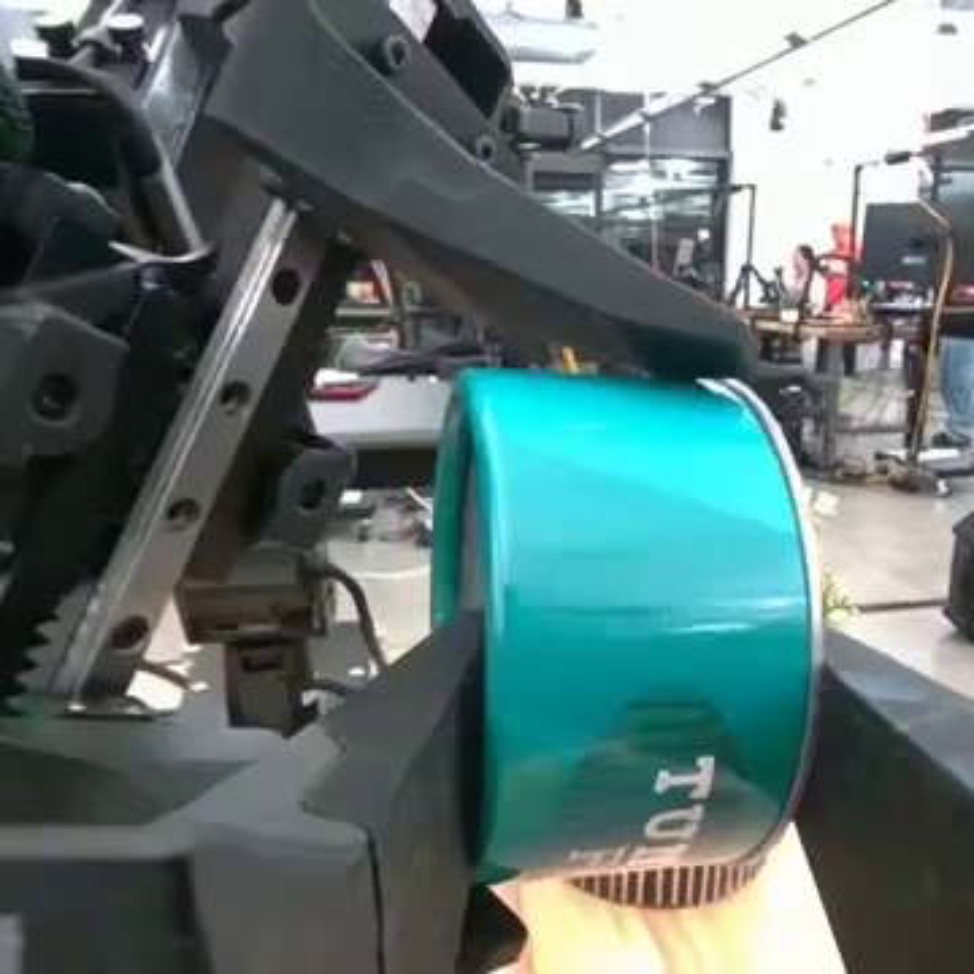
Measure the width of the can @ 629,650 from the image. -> About 3.3 cm
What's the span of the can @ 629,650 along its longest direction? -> About 5.3 cm
